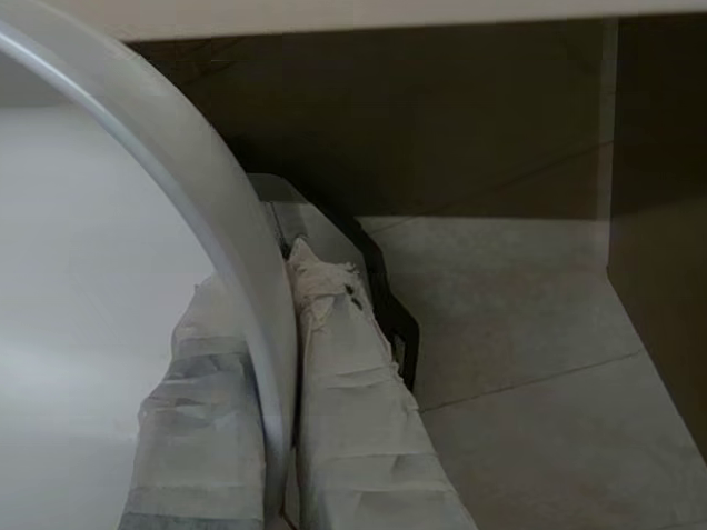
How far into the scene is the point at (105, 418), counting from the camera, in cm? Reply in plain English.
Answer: It's 15.3 cm away.
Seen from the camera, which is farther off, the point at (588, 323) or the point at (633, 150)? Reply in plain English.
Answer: The point at (588, 323) is the farther one.
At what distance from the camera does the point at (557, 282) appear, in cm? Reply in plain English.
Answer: About 119.1 cm.
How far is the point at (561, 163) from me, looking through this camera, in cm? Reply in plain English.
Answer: Close to 112.8 cm.
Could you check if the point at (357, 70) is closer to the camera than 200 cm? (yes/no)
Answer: yes
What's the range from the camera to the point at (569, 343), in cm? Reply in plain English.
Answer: Around 122.5 cm.
